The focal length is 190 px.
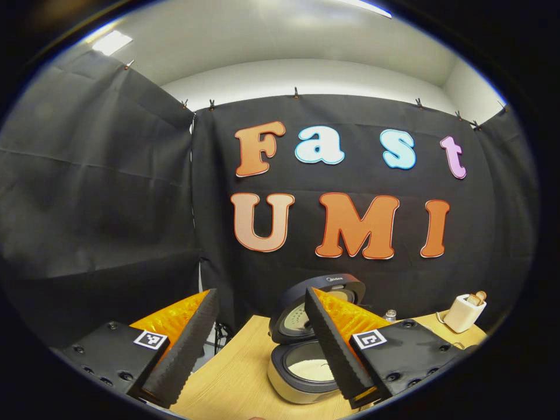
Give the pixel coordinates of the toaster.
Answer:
(465, 311)

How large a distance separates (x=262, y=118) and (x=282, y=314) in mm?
998

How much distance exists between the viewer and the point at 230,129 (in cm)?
95.2

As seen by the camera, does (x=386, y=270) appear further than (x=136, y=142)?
Yes

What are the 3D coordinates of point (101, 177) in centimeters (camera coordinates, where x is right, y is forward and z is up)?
(-58.6, 39.8, 13.0)

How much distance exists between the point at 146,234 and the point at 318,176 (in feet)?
2.592

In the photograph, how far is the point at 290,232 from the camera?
0.842 meters

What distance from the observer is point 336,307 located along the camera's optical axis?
4.48 inches

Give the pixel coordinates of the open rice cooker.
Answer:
[305,367]

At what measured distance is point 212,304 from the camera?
0.126m

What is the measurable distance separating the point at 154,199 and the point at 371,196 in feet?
3.075

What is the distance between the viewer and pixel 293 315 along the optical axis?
292 mm

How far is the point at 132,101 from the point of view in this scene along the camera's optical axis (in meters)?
0.459

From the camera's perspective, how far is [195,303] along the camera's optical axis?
111 millimetres

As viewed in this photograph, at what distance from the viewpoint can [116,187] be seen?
1.537ft

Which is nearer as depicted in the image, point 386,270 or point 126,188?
point 126,188

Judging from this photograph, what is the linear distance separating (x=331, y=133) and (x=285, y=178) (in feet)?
1.117

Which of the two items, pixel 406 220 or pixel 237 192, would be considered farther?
pixel 237 192

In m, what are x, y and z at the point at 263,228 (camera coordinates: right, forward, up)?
(-0.075, 0.874, -0.099)
